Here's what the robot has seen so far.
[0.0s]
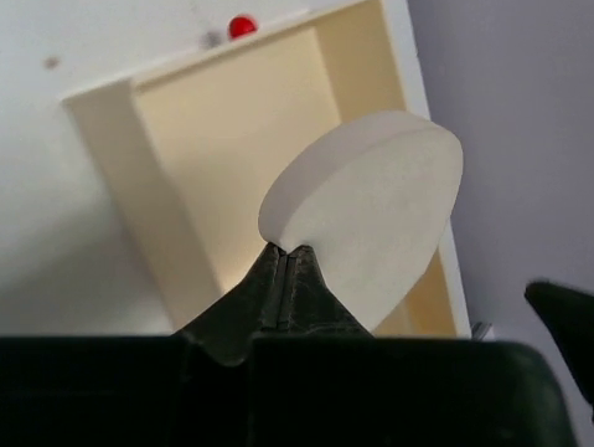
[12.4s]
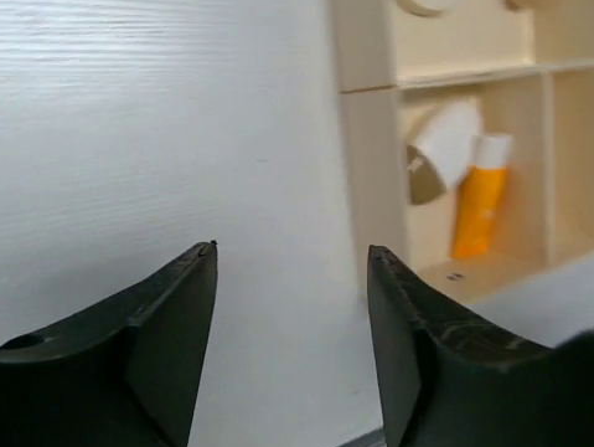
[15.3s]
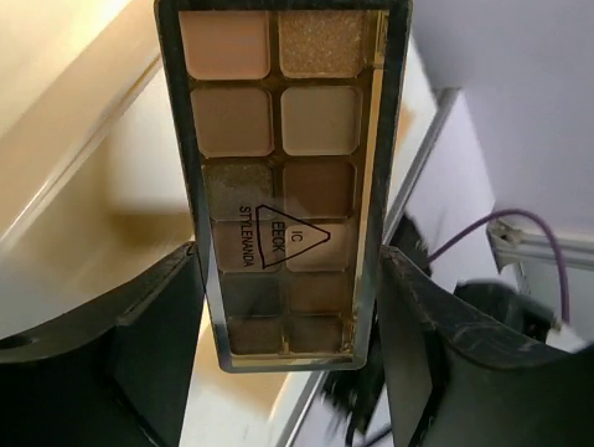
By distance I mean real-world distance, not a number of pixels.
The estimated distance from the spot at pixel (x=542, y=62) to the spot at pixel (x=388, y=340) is 48.9 cm.
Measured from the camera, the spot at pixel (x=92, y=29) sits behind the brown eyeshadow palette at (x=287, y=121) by 12.1 cm.
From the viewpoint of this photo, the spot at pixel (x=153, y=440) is 10.3 cm away.
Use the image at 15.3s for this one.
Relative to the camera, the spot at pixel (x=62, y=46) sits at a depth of 22.3 cm.
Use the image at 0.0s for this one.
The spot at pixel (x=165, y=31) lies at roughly 30.5 cm from the camera.
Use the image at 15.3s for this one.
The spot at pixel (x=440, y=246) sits 59.4 cm from the camera.
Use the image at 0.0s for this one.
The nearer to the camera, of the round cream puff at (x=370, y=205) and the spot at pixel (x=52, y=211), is the round cream puff at (x=370, y=205).
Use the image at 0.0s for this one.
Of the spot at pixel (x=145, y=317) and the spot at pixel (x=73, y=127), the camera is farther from the spot at pixel (x=145, y=317).
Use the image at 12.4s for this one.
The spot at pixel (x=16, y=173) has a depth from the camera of 28.2 cm.
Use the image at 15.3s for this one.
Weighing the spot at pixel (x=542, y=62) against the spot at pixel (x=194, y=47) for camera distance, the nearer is the spot at pixel (x=194, y=47).
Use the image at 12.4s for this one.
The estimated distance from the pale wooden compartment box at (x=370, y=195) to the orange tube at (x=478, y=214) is 12.1 cm.
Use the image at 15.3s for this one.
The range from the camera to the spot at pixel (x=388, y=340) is 12.6 cm.
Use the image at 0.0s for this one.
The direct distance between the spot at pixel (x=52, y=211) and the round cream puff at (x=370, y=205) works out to 18.8 cm.
